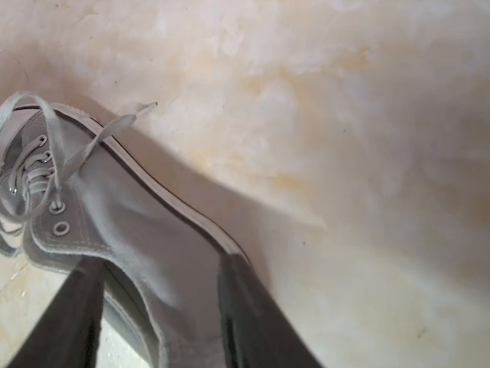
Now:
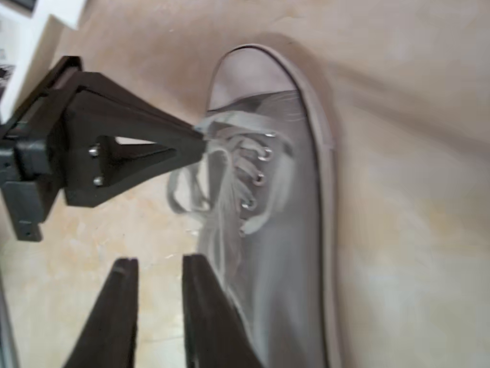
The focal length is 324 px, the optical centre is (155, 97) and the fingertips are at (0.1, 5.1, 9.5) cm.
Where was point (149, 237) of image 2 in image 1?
out of view
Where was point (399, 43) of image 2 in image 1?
[162, 18]
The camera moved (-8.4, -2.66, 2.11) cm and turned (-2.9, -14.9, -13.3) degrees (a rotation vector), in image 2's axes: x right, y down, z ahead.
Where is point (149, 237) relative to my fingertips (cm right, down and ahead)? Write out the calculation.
Match in image 1: out of view, so can't triangulate
Estimated depth ≈ 30.4 cm
Right of the camera ≈ -0.5 cm
Down from the camera ≈ 12.3 cm
From the fingertips = (right, down, depth) - fingertips = (-0.5, 12.3, 30.4) - (0.1, 5.1, 9.5) = (-0.6, 7.2, 20.9) cm
Would the fingertips close on that exact spot? no
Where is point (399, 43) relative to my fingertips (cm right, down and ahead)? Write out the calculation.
Match in image 1: (162, 18)
Lens distortion: small
Without the rotation = (162, 18) rotated by (2.9, 14.9, 13.3) degrees = (270, 10)
Disparity in x = 270 - 399 = -129 px
Pixels from centre = 270 - 155 = 115 px
Depth = (focal length * move right - pixels from centre * move ahead) / disparity = (324 * (-8.4) - 115 * 2.11) / (-129) = (-2721.6 - 242.65) / (-129) = -2964.25 / (-129) = 23.0 cm
Right of the camera ≈ 17.4 cm
Down from the camera ≈ -3.5 cm
From the fingertips = (right, down, depth) - fingertips = (17.4, -3.5, 23.0) - (0.1, 5.1, 9.5) = (17.3, -8.6, 13.5) cm
Would the fingertips close on that exact spot? no
